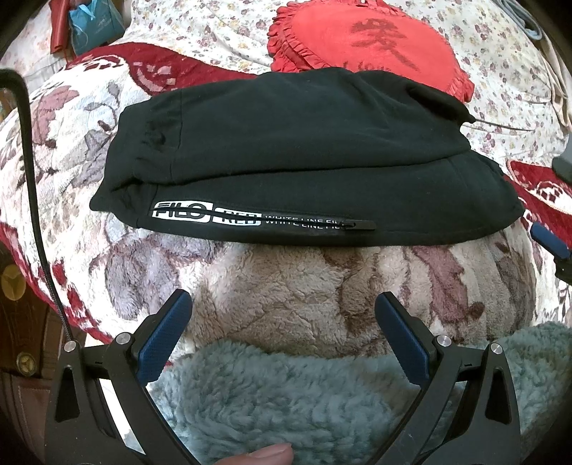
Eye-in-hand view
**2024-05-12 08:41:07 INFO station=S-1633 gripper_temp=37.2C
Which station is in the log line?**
The station in the log line is S-1633.

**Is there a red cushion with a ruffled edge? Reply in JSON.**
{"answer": true}

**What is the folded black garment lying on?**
The folded black garment is lying on a patterned plush blanket.

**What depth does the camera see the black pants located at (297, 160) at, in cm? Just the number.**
15.8

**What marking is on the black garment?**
White printed lettering

